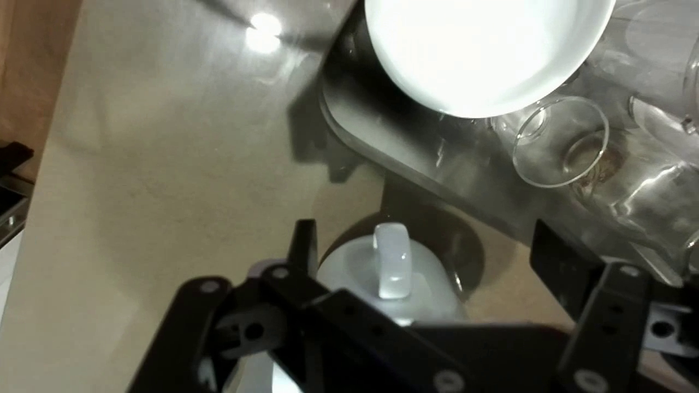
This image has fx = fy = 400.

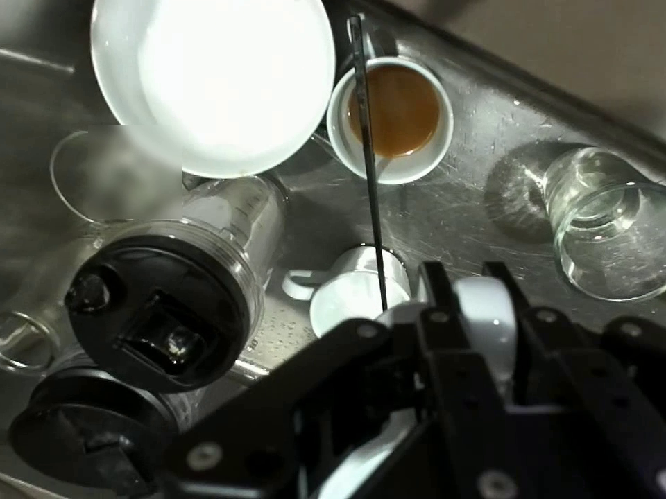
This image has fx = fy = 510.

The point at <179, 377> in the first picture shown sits 0.079 meters from the camera.
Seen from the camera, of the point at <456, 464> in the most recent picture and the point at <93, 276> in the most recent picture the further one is the point at <93, 276> in the most recent picture.
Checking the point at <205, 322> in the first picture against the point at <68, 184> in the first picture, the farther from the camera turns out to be the point at <68, 184> in the first picture.
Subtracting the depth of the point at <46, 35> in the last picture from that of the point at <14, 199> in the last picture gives 0.062 meters.
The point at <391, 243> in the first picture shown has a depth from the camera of 0.156 meters.
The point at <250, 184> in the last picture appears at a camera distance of 0.415 meters.
